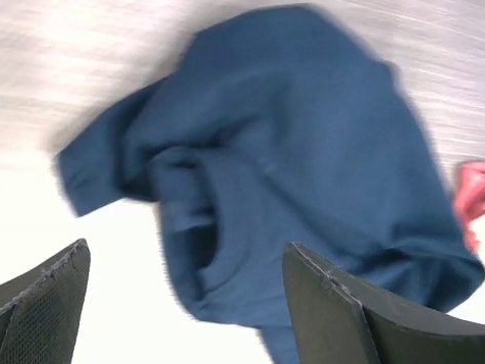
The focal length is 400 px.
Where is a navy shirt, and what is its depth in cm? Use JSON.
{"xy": [280, 137], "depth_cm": 28.7}
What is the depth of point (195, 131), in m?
0.275
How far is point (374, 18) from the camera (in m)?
0.361
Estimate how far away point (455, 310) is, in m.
0.435
